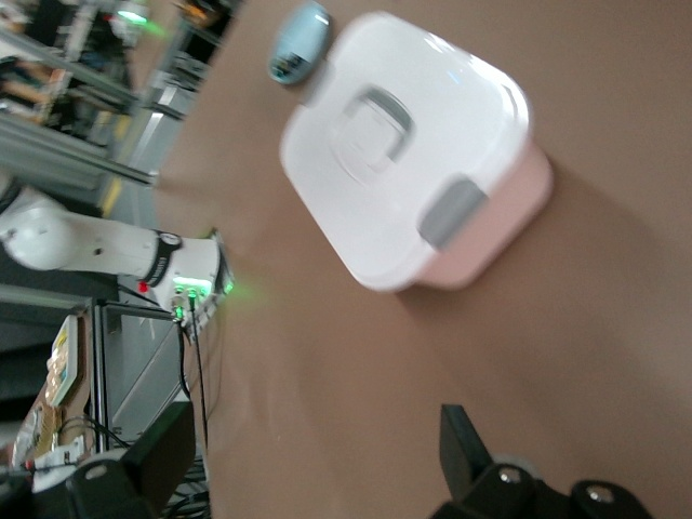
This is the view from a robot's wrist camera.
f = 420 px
### From the white box at (410, 151), how far is the light blue plate at (300, 41)?
648 mm

### Camera distance of the light blue plate at (300, 41)?
932 mm

### Is the camera more than 990 mm away from the white box at (410, 151)?
No

### how much further is pixel (464, 49) than pixel (664, 222) from the cam
228 mm

